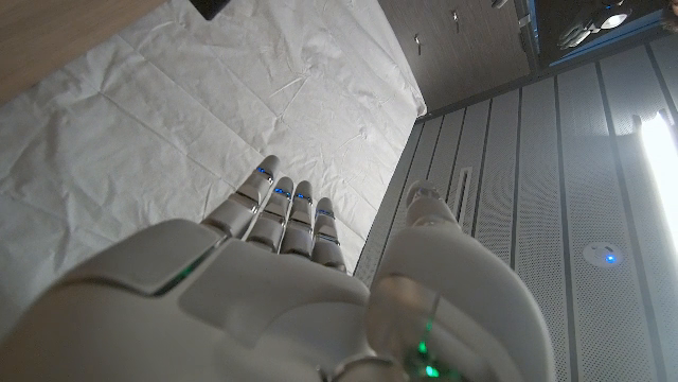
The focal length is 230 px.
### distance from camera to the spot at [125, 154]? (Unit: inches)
17.6in

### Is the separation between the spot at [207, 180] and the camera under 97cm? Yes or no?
yes

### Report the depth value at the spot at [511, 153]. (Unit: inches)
62.0in

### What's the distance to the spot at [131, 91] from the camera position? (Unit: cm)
46.6cm

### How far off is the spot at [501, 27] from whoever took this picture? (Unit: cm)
167.6cm

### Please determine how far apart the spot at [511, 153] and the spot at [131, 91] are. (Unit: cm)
193.8cm

